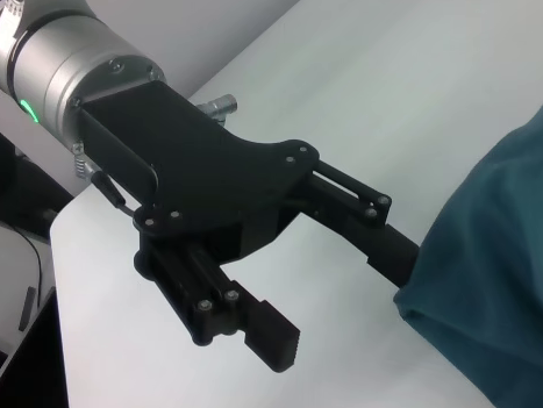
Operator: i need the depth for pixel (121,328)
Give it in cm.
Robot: 52.6
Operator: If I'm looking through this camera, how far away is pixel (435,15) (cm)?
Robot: 55.5
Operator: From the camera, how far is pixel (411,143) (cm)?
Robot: 46.0
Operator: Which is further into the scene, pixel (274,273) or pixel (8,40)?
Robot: pixel (274,273)
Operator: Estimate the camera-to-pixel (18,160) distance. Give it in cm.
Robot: 157.2
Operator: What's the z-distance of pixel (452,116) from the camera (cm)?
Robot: 45.2
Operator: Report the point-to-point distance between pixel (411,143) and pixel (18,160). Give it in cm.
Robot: 128.5
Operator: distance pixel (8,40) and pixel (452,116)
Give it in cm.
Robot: 26.9
